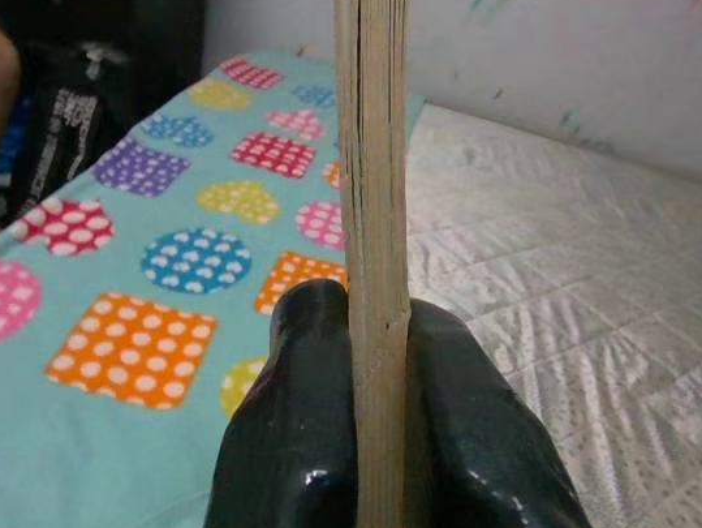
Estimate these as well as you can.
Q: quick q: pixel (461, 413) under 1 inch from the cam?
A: No.
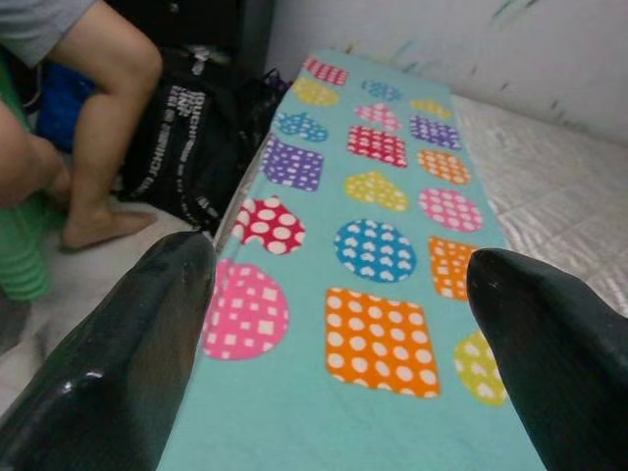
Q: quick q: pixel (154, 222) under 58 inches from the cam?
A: Yes.
